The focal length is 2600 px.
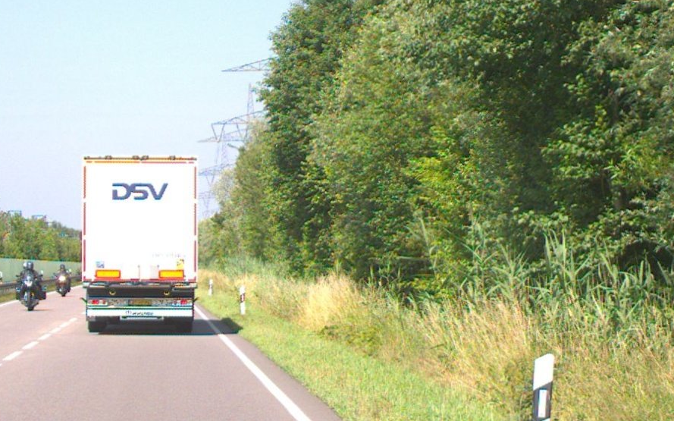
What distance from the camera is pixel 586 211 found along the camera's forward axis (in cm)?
3525

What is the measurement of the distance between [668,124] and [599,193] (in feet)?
4.93

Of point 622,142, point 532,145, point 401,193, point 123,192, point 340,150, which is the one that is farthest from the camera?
point 340,150

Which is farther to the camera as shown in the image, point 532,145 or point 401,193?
point 401,193

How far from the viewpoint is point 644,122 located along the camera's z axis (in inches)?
1199

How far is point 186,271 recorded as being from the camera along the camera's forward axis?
56562mm

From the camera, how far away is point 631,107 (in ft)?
113

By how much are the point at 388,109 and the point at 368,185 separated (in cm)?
578

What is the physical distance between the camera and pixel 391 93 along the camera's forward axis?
7112 centimetres

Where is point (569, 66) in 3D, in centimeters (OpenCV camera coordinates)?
(312, -192, 3528)

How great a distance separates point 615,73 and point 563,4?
49.4 inches

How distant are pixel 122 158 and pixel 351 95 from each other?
54.6ft

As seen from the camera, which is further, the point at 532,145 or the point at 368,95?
the point at 368,95

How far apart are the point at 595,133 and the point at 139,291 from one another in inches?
923

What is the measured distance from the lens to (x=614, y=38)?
33290mm

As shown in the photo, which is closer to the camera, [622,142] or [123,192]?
[622,142]

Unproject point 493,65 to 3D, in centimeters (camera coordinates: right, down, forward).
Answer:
(207, -191, 3468)

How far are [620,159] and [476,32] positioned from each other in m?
2.60

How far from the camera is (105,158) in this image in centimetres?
5605

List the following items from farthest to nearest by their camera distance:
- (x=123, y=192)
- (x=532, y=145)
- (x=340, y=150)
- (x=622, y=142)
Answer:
(x=340, y=150) > (x=123, y=192) > (x=532, y=145) > (x=622, y=142)

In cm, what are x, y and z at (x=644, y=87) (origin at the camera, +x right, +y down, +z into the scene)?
(358, -142, 3060)

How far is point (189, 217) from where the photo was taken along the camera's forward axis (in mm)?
56525

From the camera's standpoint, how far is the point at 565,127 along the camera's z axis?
38.2 meters
